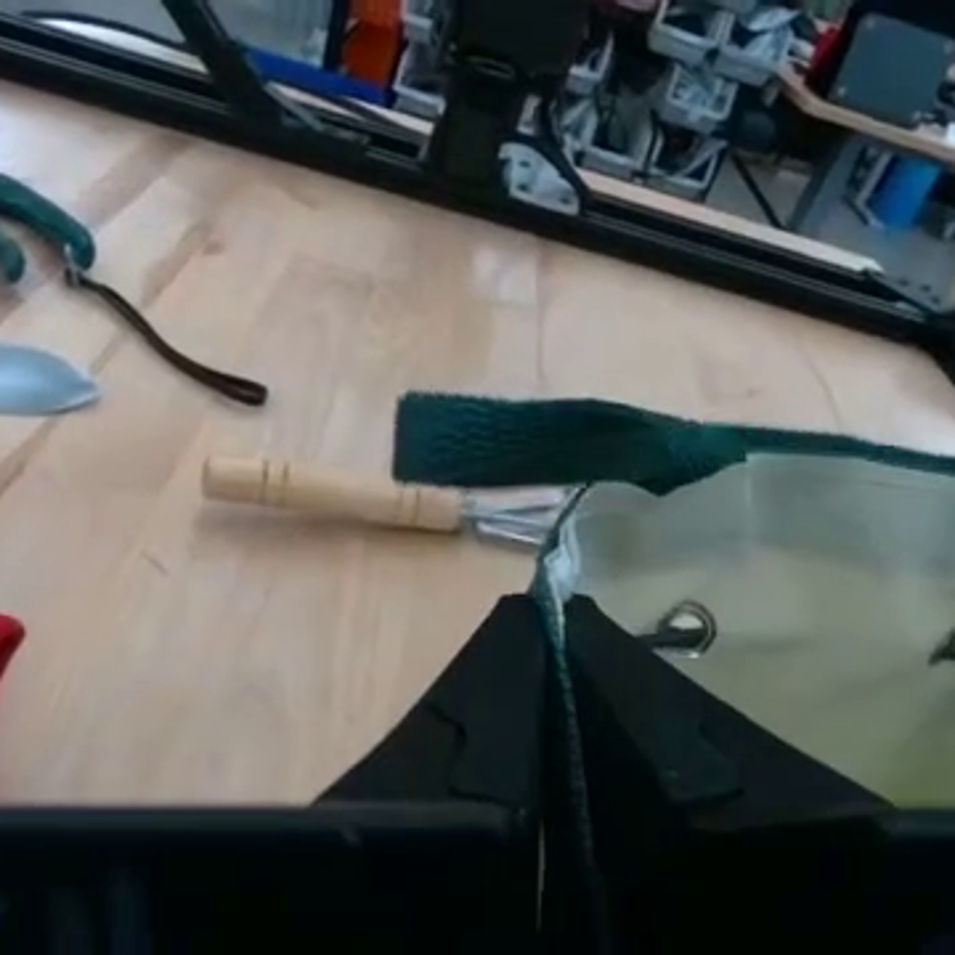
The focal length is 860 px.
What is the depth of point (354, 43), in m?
2.37
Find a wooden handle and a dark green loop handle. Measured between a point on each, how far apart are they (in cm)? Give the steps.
Wooden handle: at (309, 489), depth ≈ 30.4 cm
Dark green loop handle: at (19, 202), depth ≈ 40.9 cm
Difference in the image plane ≈ 20.8 cm
Depth difference = 40.9 - 30.4 = 10.5 cm
Straight-line distance = sqrt(difference in the image plane^2 + depth difference^2) = sqrt(20.8^2 + 10.5^2) = 23.3 cm
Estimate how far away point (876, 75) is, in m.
1.88
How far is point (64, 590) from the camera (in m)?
0.26
